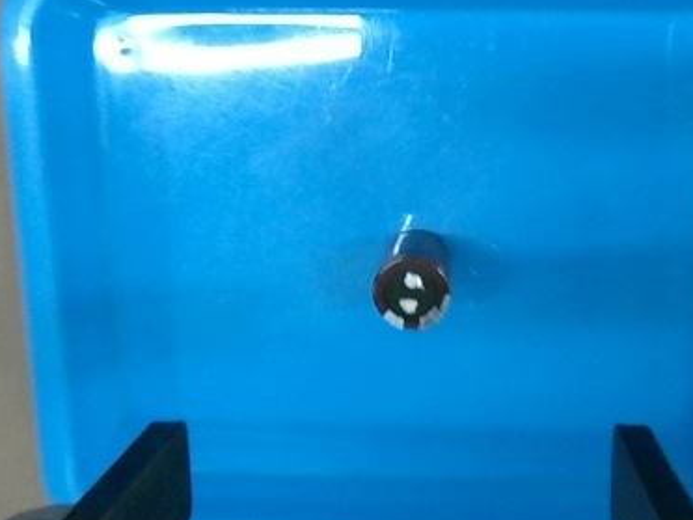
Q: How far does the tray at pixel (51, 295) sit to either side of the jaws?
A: Left by 157 mm
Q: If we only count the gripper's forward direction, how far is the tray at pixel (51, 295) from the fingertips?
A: 140 mm
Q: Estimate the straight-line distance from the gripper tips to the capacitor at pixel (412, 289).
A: 123 mm
